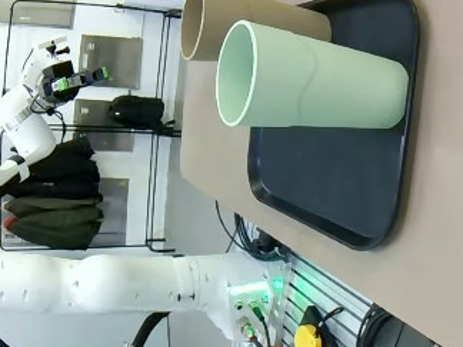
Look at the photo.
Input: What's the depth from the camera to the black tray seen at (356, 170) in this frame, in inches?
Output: 20.9 in.
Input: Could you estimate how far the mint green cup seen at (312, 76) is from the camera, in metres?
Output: 0.395 m.
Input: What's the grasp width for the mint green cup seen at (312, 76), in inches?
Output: 2.9 in.
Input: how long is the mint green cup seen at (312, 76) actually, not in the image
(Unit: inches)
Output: 6.8 in.
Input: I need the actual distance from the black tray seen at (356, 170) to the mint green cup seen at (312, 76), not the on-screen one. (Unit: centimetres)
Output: 16.0 cm.
